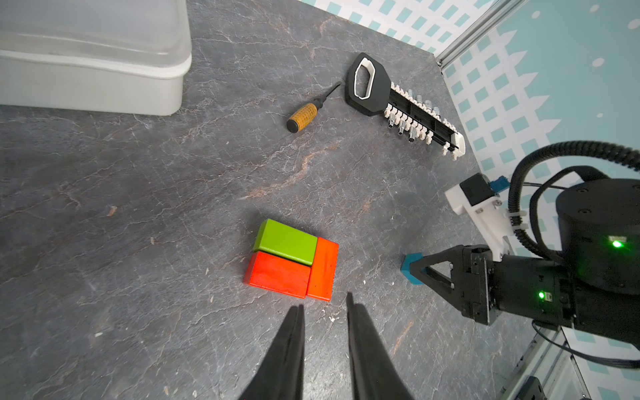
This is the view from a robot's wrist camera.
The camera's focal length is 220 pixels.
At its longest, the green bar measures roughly 6 cm.
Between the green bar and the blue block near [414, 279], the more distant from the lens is the blue block.
